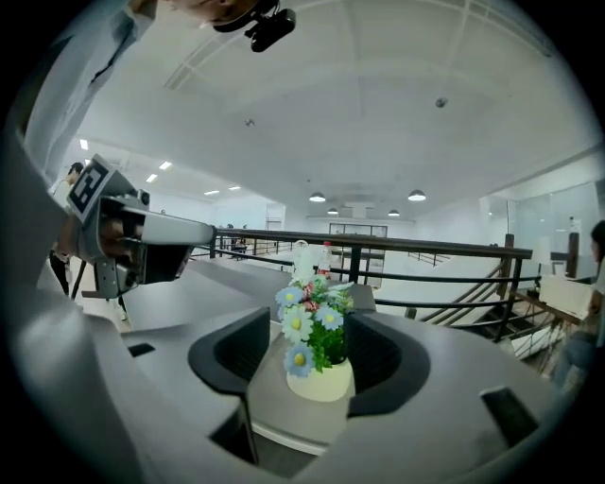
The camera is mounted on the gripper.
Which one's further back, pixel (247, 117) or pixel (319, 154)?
pixel (319, 154)

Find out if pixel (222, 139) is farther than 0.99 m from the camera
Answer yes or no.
yes

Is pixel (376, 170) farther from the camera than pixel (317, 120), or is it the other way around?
pixel (376, 170)

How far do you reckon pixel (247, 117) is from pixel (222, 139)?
0.71 m

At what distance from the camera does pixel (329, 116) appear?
2.44 m

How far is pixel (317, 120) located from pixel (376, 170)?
2.65 m

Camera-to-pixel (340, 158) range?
3.89 m

